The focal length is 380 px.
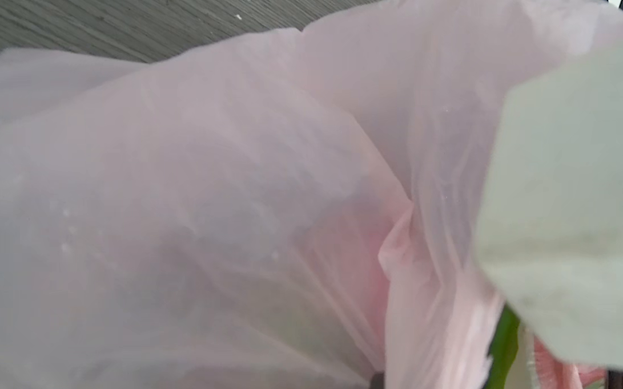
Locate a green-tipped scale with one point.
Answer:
(503,361)

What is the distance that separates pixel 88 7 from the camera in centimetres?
19.0

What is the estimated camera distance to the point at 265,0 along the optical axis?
0.232 m

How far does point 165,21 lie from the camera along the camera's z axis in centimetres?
20.3

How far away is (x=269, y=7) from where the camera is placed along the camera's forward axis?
23.2 cm

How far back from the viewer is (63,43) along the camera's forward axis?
18.2 cm

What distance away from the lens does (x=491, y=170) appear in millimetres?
56
